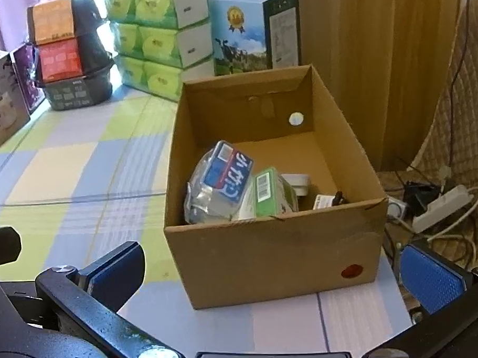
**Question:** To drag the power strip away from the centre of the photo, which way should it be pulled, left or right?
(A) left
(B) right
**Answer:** B

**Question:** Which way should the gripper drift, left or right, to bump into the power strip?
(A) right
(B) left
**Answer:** A

